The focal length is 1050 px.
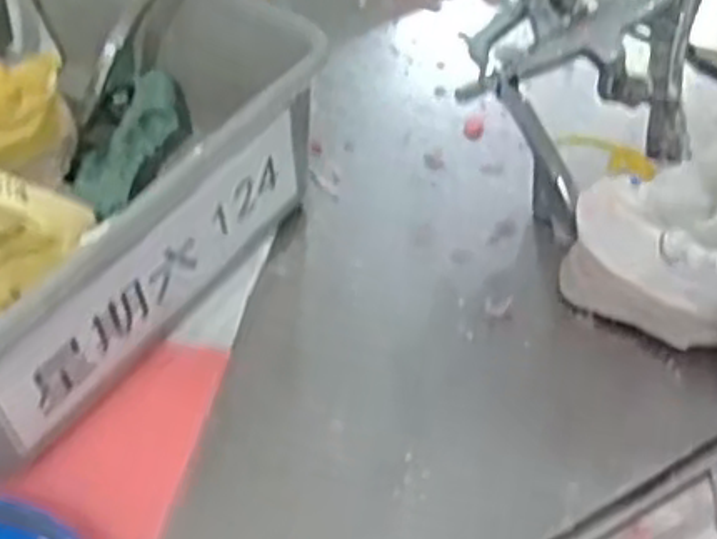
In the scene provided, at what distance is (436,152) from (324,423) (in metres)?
0.110

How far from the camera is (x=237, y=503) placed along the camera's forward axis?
0.299m

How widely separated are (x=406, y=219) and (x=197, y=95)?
0.287 feet

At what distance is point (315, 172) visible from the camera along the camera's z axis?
0.372m

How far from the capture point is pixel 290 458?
305 millimetres

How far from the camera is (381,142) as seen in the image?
37.4 cm

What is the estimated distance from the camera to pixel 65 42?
401 millimetres

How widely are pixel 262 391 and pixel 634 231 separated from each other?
118 millimetres

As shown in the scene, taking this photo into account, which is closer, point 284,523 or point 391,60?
point 284,523

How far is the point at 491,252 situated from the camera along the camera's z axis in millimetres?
342

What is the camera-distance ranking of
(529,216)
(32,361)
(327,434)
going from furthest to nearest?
(529,216), (327,434), (32,361)

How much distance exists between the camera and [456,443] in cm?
30.5

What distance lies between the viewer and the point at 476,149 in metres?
0.371

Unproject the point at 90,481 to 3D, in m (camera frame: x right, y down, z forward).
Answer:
(-0.071, 0.056, 0.305)

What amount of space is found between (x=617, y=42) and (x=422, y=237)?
90 mm

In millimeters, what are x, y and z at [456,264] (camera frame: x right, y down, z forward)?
(32, -2, 339)

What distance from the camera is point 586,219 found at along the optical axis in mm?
304

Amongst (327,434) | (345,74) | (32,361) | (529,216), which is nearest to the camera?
(32,361)

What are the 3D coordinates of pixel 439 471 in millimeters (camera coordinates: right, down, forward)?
(23, 56, 300)

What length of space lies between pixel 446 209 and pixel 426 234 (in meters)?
0.013

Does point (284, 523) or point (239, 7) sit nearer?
point (284, 523)

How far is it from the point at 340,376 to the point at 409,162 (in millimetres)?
86

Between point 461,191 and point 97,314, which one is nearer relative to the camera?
point 97,314
